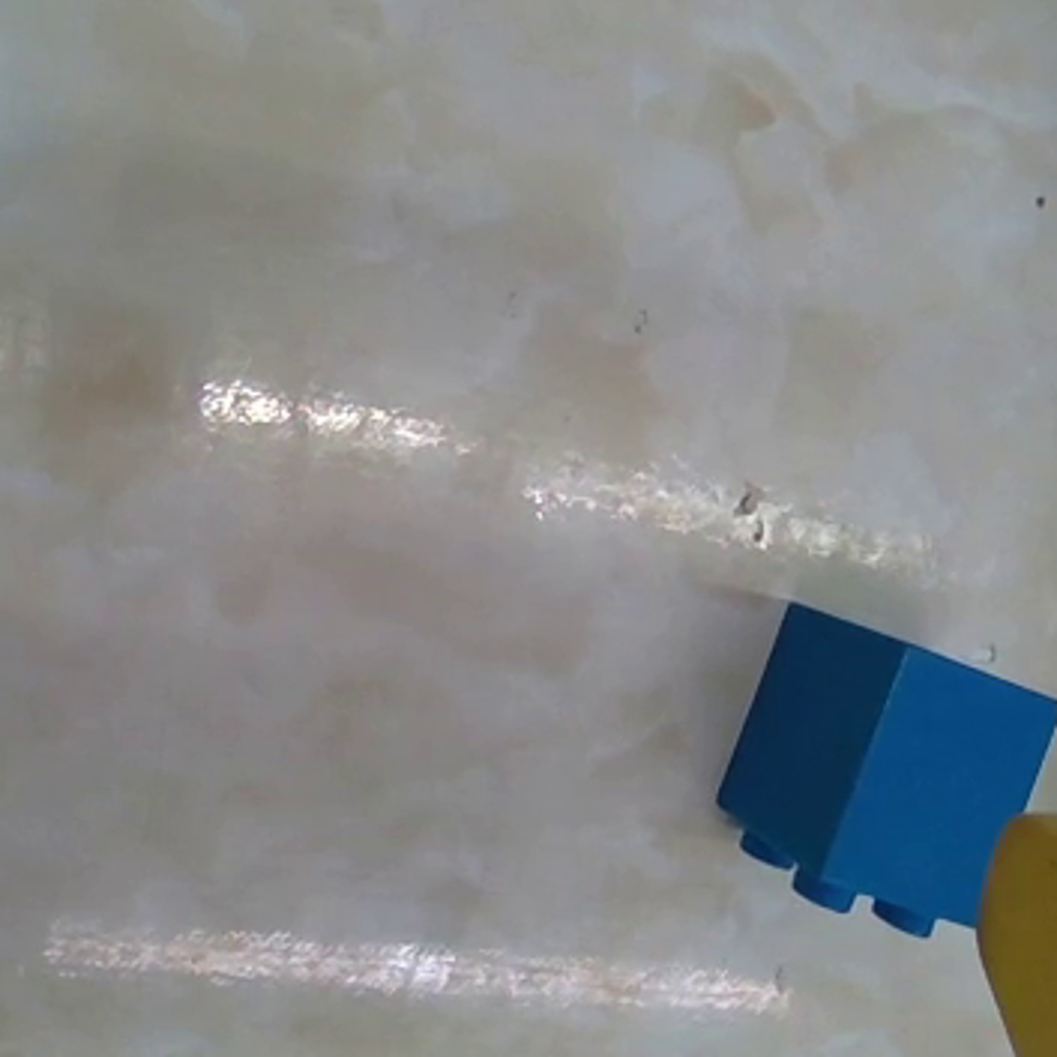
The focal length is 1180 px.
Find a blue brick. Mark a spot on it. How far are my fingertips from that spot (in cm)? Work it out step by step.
Where the fingertips would meet: pixel (397, 868), depth ≈ 9.4 cm
Blue brick: pixel (887, 765), depth ≈ 17.8 cm
Ahead = object depth - fingertip depth = 17.8 - 9.4 = 8.4 cm
Right of the fingertips ≈ 7.5 cm
Down from the fingertips ≈ 1.6 cm
Straight-line distance = √(ahead² + right² + down²) = √(8.4² + 7.5² + 1.6²) = 11.4 cm
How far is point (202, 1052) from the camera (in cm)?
18.8
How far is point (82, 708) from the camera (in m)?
0.180
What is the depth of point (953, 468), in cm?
21.3
